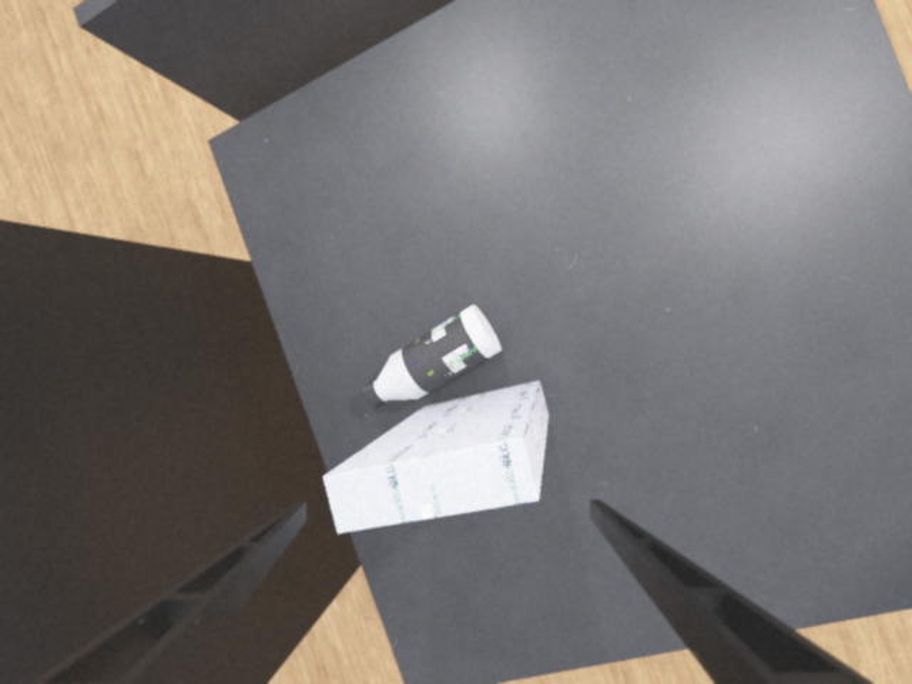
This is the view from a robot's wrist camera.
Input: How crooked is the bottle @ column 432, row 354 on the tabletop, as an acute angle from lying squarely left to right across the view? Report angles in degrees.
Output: 31 deg
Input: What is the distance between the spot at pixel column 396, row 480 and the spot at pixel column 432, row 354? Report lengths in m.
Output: 0.192 m
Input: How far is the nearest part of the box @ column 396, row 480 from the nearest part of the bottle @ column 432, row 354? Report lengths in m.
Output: 0.014 m
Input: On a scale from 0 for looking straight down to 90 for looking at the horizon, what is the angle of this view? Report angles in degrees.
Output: 13 deg
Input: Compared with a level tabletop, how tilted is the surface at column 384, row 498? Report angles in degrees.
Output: 0 deg
